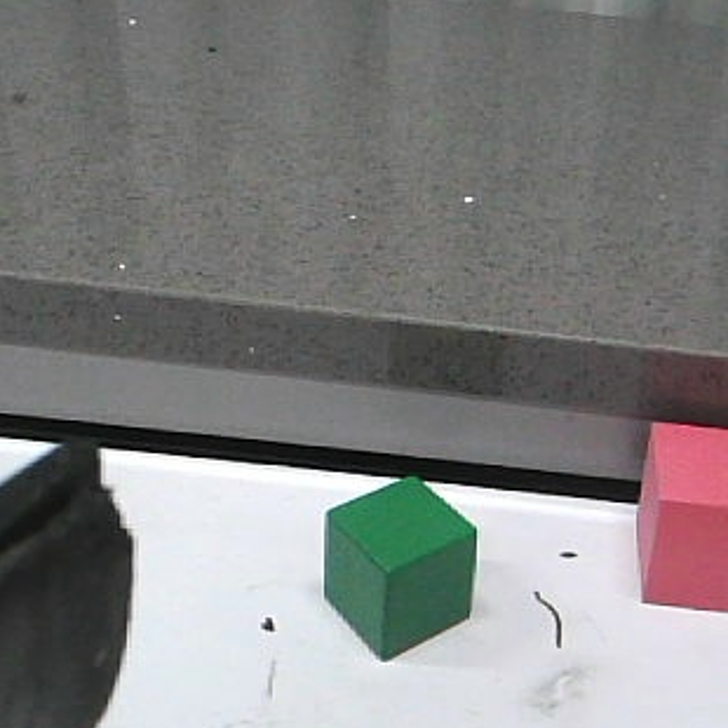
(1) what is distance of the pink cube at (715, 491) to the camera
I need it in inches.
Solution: 20 inches
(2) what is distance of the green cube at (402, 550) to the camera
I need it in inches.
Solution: 19 inches
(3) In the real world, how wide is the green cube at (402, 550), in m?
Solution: 0.07 metres
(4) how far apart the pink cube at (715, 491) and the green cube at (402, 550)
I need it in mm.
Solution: 142 millimetres
